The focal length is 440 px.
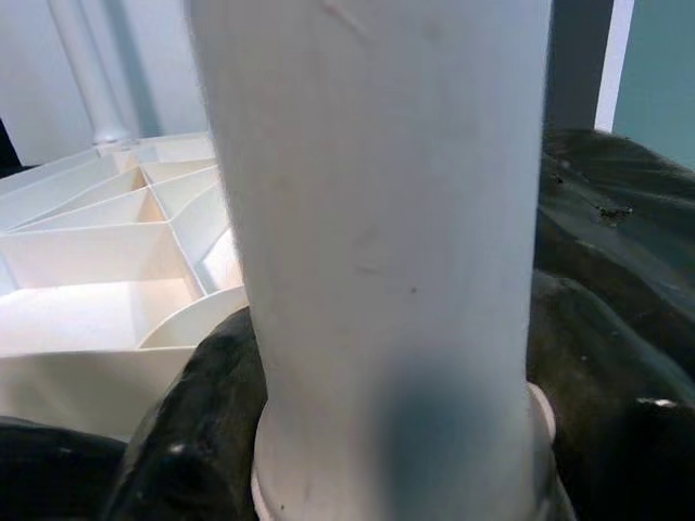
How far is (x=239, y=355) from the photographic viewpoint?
0.217ft

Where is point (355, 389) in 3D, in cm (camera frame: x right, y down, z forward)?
(0.1, 1.7, 5.4)

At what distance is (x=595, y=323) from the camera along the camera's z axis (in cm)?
6.2

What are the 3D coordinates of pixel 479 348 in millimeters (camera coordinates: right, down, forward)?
(16, 12, 55)

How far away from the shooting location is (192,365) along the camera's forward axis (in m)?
0.068

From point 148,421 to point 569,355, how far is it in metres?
0.059

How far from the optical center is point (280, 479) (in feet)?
0.198

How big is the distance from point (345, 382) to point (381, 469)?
1.3 centimetres

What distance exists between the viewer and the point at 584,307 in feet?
0.213

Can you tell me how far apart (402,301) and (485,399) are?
0.018 meters

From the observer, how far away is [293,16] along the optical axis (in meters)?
0.048

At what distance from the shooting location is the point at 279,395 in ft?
0.198

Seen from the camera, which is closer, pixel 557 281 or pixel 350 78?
pixel 350 78

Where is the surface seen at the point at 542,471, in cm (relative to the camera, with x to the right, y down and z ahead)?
(2.7, 3.0, 6.1)

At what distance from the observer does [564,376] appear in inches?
2.33

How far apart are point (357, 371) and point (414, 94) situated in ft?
0.112

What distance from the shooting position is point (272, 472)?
0.199 ft

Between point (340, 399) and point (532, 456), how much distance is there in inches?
1.14

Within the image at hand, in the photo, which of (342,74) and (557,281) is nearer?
(342,74)
